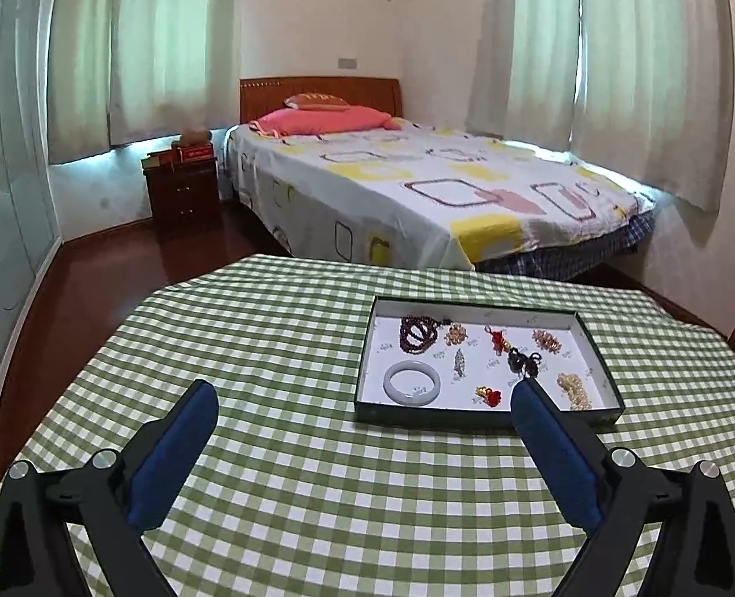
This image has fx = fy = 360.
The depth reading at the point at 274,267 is 721 mm.
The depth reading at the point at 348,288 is 614 mm.
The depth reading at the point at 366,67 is 2488 mm.
